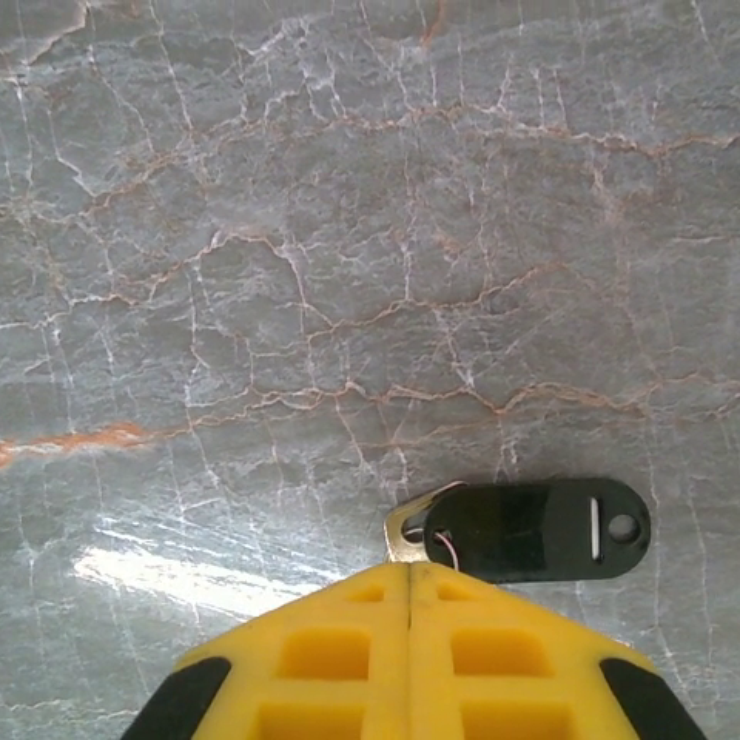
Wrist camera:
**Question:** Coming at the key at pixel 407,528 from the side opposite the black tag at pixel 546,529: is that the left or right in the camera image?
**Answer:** left

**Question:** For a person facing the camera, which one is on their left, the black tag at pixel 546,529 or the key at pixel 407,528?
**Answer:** the black tag

